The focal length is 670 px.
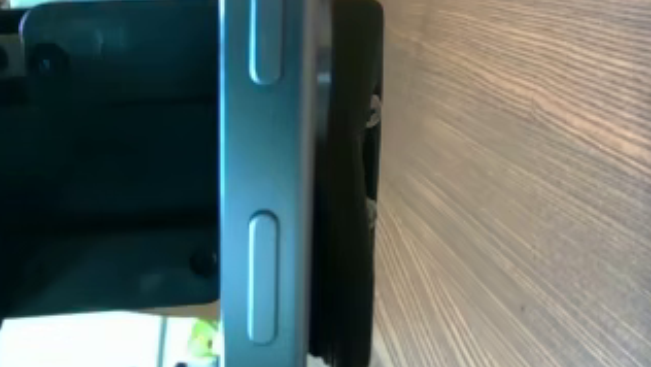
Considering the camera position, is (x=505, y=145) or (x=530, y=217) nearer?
(x=530, y=217)

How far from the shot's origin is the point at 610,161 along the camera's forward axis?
0.273m

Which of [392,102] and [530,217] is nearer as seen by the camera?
[530,217]

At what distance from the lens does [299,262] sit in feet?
0.219

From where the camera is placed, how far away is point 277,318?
0.220ft

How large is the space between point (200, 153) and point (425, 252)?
33.3 centimetres

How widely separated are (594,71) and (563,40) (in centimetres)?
3.4

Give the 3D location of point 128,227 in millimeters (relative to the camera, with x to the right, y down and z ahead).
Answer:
(-45, 10, 148)

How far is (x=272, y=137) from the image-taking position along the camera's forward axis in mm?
65

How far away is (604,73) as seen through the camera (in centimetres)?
28.4

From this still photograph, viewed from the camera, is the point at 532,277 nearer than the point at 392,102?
Yes

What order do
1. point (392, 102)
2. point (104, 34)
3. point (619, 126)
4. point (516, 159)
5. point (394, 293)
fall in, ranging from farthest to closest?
point (392, 102) → point (394, 293) → point (516, 159) → point (619, 126) → point (104, 34)

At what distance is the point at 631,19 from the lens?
27.2cm

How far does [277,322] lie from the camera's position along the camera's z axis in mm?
67

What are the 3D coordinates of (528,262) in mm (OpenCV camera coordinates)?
(95, 38, 326)

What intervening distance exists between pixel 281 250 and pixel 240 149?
1.1cm

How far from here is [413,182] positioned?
1.653 ft

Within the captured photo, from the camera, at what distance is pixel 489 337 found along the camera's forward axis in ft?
1.161

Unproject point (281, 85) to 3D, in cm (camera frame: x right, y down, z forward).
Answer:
(-0.4, -0.9, 6.4)

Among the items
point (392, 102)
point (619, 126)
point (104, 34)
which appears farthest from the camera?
point (392, 102)

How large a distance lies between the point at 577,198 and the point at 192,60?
0.206 meters

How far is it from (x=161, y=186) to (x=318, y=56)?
0.092 metres

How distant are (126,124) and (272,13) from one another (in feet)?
0.294
